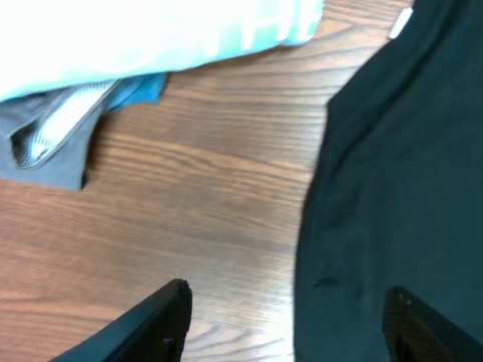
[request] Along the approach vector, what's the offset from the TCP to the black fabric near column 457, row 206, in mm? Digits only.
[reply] 179
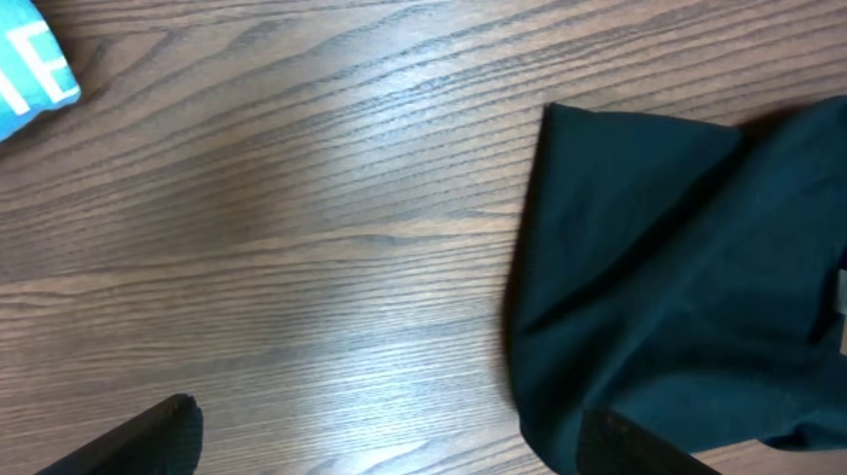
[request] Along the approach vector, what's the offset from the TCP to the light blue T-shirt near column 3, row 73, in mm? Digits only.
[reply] 125
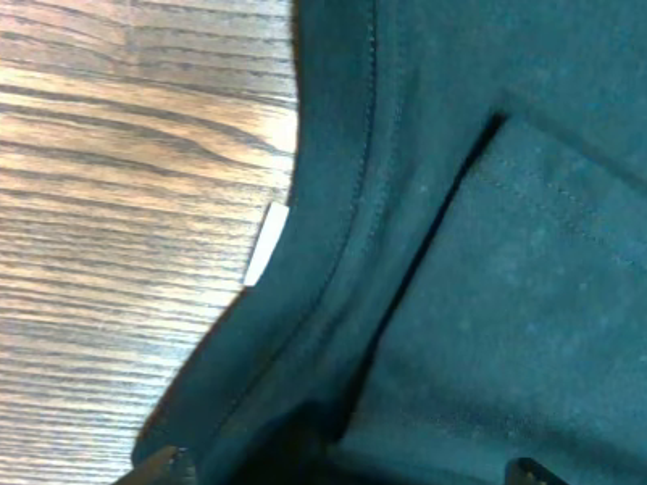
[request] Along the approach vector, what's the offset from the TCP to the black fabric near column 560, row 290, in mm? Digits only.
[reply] 81
